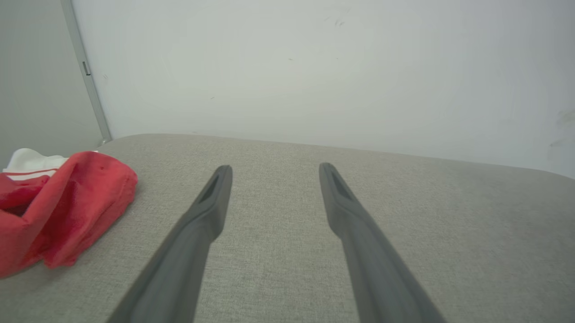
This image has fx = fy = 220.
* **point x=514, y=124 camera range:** 24 in
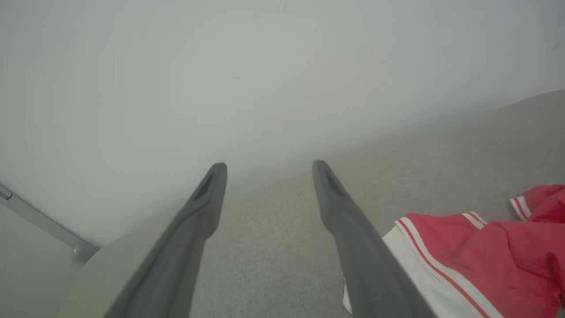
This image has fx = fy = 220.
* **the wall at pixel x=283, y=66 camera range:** 16 in
